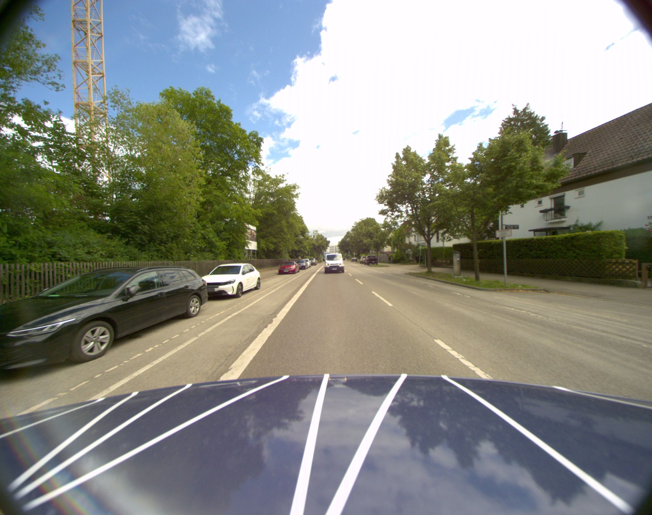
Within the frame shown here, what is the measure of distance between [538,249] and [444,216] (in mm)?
5286

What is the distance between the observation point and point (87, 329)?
3.68 m

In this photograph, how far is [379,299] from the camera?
8.85 meters

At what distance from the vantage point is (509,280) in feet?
43.1

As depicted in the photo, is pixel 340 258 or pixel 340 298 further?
pixel 340 258

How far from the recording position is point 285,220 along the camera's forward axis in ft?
107

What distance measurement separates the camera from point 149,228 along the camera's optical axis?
1157 centimetres

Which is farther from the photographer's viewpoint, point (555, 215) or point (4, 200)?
point (555, 215)

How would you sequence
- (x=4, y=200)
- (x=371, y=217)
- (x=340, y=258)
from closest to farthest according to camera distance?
(x=4, y=200) → (x=340, y=258) → (x=371, y=217)

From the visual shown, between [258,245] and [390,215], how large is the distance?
2080 centimetres

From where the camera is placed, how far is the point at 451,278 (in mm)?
15197

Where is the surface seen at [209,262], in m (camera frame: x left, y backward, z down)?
(8.27, -16.06, 0.16)

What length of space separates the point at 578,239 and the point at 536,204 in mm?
10302

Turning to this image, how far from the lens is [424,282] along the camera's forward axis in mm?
13774

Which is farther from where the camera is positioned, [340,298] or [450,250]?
[450,250]

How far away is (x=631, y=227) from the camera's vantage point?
13.2 m

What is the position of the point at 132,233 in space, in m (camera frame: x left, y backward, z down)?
(9.39, -11.06, -1.28)

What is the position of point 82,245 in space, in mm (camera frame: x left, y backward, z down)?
(8975, -8382, -518)

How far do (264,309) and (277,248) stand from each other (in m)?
28.2

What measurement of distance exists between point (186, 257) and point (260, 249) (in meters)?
18.3

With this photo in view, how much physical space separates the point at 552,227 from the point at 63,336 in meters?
25.5

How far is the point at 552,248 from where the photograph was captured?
38.9 feet

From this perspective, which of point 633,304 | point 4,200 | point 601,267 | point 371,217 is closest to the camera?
point 4,200
